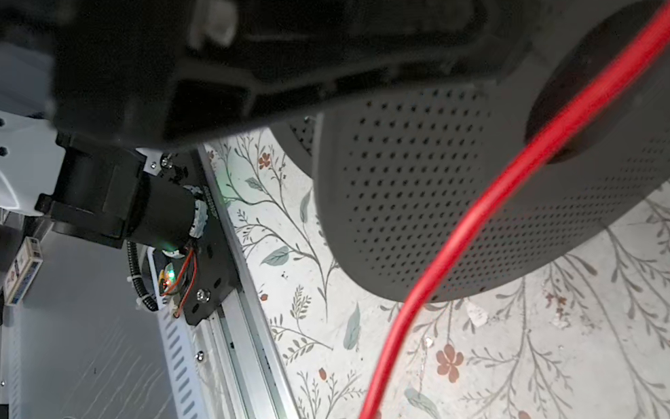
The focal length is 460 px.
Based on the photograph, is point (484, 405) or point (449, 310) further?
point (449, 310)

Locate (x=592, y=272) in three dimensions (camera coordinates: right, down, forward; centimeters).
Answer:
(12.8, 3.0, 22.6)

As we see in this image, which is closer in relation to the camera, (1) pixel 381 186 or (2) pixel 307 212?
(1) pixel 381 186

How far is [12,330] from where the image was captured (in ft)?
2.388

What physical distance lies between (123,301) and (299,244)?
0.902 ft

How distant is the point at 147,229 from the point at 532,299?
32.7 cm

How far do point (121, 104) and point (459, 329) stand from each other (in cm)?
23.5

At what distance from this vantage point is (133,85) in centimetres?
6.2

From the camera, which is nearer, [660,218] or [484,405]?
[660,218]

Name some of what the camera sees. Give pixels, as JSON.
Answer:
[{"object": "red cable", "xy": [413, 301]}]

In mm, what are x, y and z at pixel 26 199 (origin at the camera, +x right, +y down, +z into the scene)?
(-219, -6, 328)

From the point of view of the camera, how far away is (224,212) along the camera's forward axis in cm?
44.4

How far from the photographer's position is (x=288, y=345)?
0.342 metres

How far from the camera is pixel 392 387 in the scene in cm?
27.6

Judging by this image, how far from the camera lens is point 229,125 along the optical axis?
7.3cm

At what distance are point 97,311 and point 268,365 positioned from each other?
0.316m

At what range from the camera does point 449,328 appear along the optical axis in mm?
264

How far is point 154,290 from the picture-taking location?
492 millimetres
